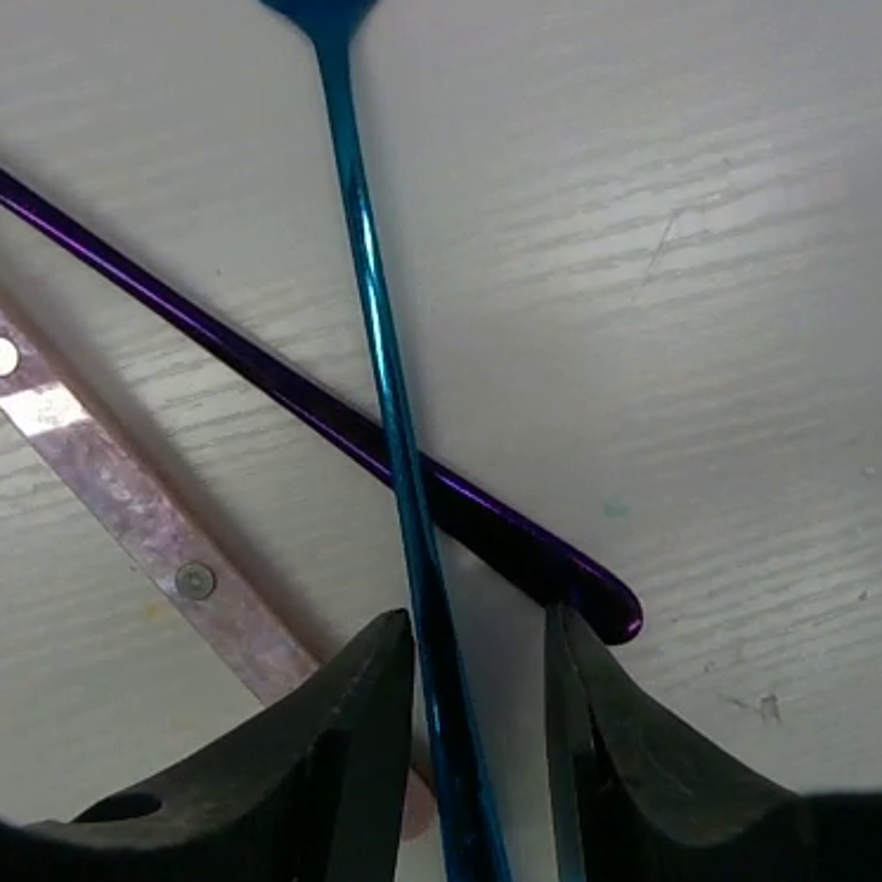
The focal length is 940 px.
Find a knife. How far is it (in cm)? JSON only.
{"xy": [60, 422], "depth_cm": 15.1}
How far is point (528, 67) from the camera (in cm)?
15.0
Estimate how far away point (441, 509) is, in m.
0.16
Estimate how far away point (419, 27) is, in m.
0.15
